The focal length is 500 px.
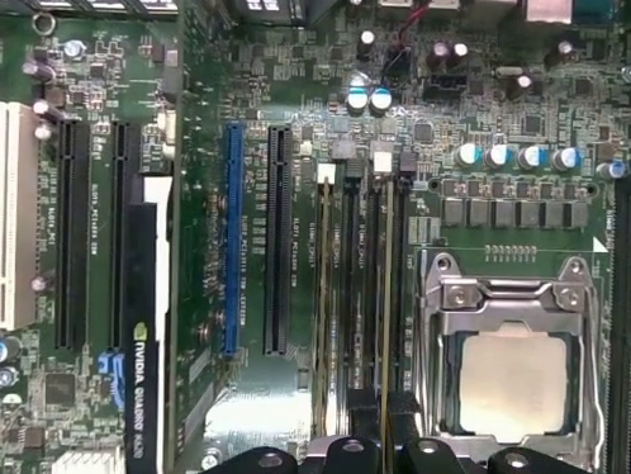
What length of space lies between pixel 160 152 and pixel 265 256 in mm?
60

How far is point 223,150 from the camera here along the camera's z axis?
0.596 ft

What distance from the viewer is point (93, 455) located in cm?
20.7

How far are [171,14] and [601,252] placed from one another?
200 millimetres

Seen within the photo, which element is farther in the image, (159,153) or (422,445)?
(159,153)

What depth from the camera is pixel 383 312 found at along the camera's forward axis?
200 millimetres

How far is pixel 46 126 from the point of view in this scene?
0.644 ft

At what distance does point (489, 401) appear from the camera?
0.656 ft

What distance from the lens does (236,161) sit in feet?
0.642

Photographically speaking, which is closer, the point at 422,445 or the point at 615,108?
the point at 422,445

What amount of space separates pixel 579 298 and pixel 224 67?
16.5 cm

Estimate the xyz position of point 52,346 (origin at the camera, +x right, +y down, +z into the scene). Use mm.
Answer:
(-106, 44, 210)

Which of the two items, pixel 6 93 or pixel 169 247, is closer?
pixel 169 247

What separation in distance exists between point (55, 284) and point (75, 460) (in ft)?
0.227

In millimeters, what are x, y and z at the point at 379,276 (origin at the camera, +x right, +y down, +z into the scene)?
(25, 16, 199)

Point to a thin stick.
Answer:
(385,326)

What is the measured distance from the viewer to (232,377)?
0.209 m

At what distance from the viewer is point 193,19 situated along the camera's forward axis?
0.139 meters
